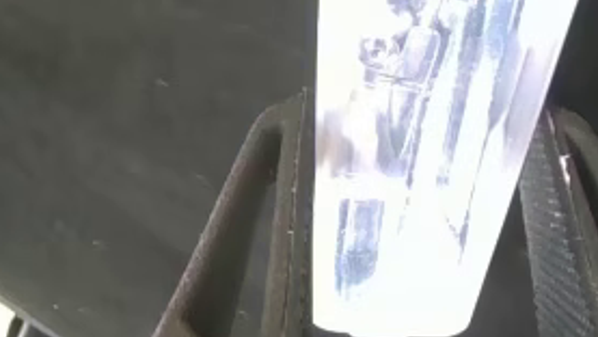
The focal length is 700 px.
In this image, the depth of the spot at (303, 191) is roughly 10.1 cm.
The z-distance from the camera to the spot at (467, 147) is 10.9 cm.
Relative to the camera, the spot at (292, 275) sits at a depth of 8.6 cm.
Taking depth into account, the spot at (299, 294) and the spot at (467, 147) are 4.1 cm apart.
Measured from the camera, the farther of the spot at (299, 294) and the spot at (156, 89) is the spot at (156, 89).
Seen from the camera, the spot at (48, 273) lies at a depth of 30.5 cm.
